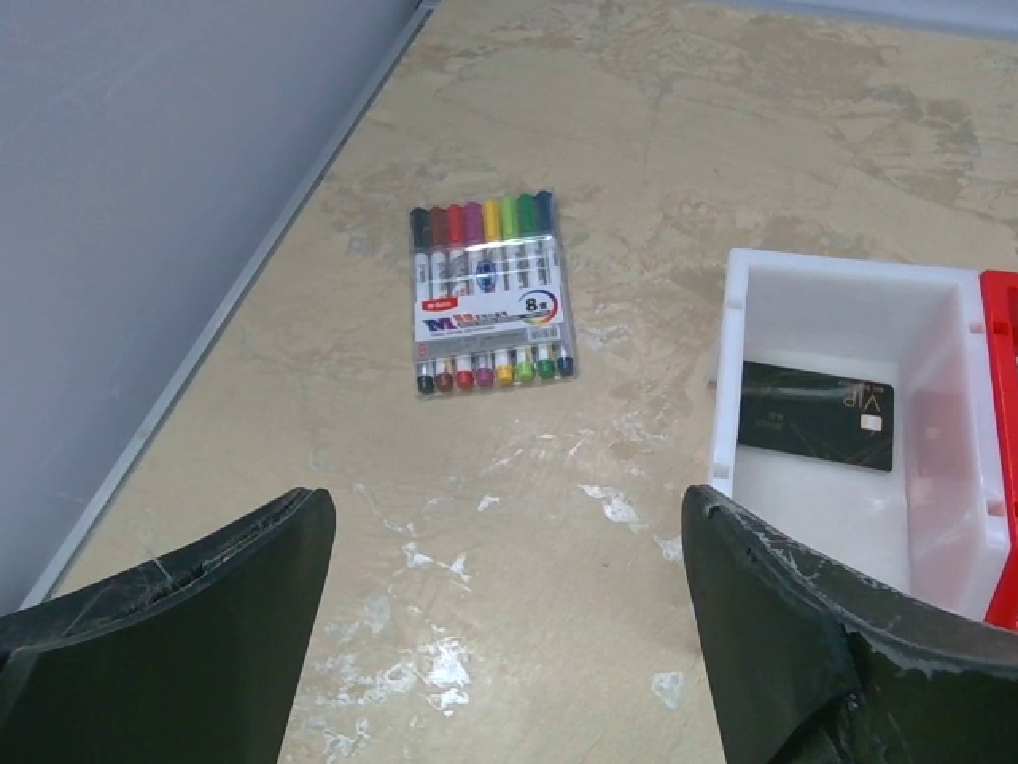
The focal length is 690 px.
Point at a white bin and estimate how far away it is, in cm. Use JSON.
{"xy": [878, 322], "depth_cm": 36.2}
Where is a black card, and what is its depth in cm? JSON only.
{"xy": [813, 414], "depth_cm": 38.3}
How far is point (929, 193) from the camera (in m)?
0.454
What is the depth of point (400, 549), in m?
0.376
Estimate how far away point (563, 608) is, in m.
0.352
